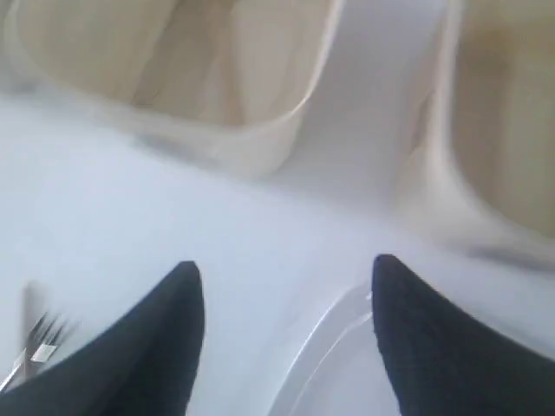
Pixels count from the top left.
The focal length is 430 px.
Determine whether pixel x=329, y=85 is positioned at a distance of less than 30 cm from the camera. no
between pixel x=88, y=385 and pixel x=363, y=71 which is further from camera pixel x=363, y=71
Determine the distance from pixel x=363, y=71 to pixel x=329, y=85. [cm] 3.8 cm
